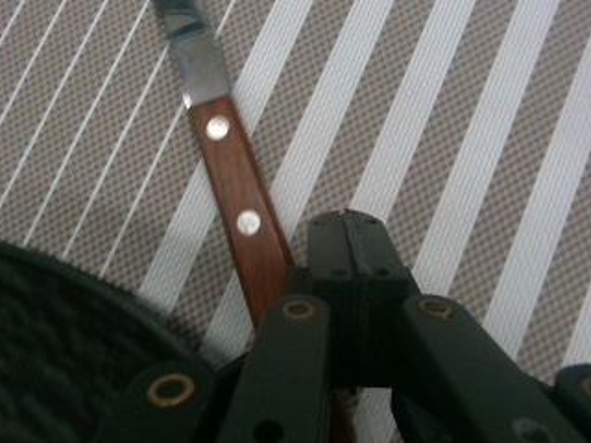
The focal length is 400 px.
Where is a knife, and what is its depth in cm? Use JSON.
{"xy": [252, 226], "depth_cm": 10.6}
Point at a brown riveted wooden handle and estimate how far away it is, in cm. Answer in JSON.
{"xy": [259, 250], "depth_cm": 10.2}
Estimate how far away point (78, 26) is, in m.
0.12
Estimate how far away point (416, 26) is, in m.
0.12
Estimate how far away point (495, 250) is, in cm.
10.9
